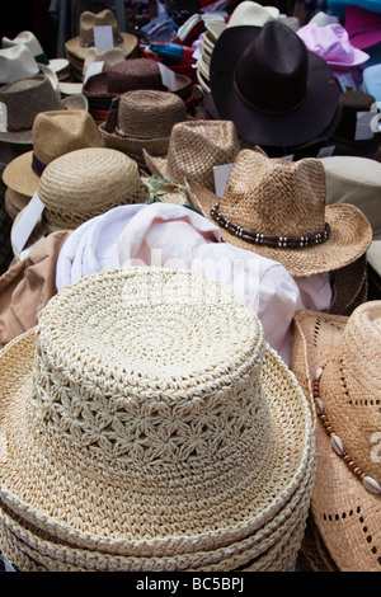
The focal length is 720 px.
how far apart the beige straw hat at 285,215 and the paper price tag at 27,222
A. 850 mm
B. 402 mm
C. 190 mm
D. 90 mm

B

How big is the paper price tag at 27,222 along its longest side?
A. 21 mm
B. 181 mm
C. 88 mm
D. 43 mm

C

